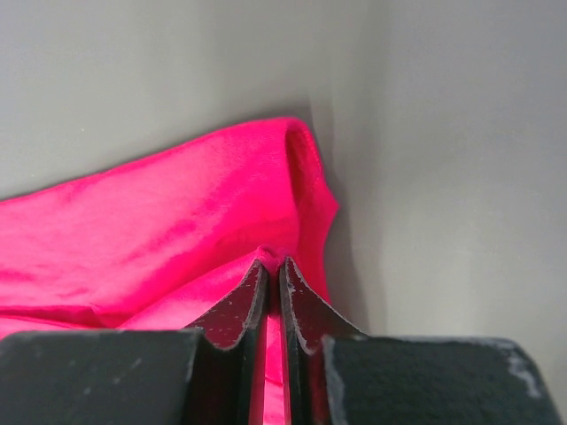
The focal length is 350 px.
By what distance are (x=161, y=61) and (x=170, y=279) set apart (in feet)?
0.45

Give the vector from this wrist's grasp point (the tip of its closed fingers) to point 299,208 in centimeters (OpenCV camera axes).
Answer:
(1.2, -2.4, 4.1)

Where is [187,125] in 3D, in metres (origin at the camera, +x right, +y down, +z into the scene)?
(-0.056, -0.053, 0.203)

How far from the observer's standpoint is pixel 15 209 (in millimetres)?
254

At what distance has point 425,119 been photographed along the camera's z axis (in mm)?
160

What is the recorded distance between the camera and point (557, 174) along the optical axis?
5.95 inches

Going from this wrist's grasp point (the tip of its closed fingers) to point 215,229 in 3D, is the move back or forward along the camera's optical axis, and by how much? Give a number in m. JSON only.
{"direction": "forward", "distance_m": 0.059}

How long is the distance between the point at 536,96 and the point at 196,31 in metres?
0.16

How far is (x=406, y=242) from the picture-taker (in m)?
0.19

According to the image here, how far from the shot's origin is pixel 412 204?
0.18 m

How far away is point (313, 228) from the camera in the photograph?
0.19m

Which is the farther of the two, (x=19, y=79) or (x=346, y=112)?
(x=19, y=79)

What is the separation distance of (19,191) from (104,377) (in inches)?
12.59

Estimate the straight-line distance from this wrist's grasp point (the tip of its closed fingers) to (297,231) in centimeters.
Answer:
4.6

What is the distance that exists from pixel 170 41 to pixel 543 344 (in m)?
0.26

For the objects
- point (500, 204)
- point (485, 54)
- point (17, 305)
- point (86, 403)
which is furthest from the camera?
point (17, 305)

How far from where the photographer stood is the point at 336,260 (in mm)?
207

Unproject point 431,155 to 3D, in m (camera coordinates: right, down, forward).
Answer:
(0.071, -0.029, 0.165)

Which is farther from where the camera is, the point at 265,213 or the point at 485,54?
the point at 265,213

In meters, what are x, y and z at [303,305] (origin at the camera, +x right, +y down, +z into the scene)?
(0.005, 0.024, 0.091)

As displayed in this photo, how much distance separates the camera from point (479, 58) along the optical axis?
14.3 cm

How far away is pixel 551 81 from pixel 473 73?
2.9 centimetres

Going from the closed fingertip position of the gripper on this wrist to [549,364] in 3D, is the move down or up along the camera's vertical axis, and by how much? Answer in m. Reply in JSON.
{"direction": "down", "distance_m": 0.062}

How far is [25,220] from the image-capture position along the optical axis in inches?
10.07

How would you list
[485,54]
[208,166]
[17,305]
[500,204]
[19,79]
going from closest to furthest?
[485,54], [500,204], [208,166], [19,79], [17,305]

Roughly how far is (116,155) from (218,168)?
0.280 feet

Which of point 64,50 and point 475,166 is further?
point 64,50
